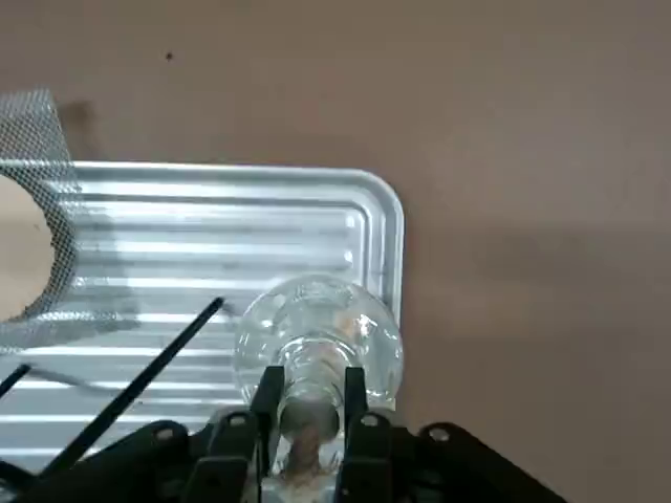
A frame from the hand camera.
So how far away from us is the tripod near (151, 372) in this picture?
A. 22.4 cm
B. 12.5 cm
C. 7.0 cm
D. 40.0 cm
A
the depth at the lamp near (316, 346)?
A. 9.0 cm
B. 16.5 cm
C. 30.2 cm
B
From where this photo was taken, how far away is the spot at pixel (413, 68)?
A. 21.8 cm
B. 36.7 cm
A
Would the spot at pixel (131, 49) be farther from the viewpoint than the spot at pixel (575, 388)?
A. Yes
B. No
B
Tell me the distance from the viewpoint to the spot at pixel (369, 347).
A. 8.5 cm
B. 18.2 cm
B
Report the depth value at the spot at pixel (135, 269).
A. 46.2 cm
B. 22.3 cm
B
